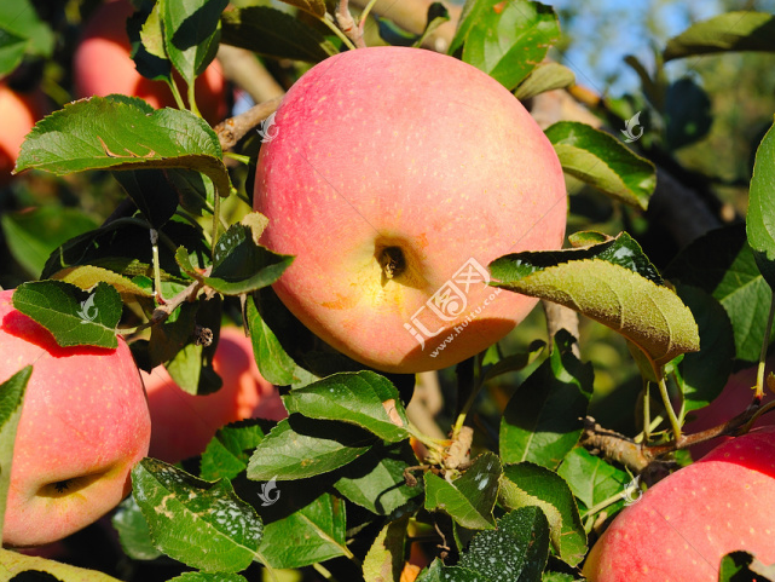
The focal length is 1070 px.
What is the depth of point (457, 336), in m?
0.29
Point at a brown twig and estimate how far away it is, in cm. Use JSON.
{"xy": [243, 122], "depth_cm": 33.9}
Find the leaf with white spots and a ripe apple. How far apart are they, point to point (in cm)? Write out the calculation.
Leaf with white spots: at (196, 518), depth ≈ 29.1 cm
Ripe apple: at (404, 205), depth ≈ 27.1 cm
Difference across the image ≈ 10.2 cm
Depth difference = 29.1 − 27.1 = 2.0 cm
Straight-line distance = √(difference across the image² + depth difference²) = √(10.2² + 2.0²) = 10.4 cm
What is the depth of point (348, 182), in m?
0.27
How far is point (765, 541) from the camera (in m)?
0.27
